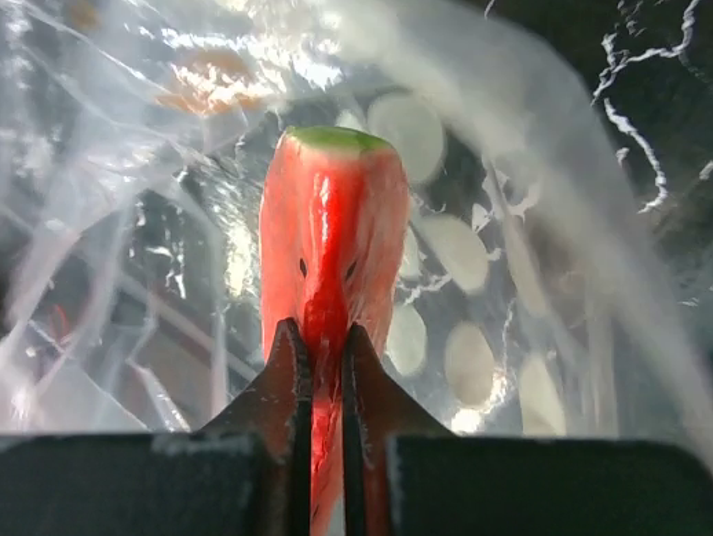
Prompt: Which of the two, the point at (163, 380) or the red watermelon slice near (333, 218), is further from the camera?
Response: point at (163, 380)

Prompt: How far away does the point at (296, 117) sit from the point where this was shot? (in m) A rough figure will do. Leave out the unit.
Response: 0.24

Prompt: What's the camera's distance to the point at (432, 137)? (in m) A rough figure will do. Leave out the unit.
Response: 0.21

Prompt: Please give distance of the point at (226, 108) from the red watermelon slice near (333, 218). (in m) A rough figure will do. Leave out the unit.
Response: 0.18

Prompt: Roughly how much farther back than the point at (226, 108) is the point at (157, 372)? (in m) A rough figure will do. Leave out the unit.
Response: 0.15

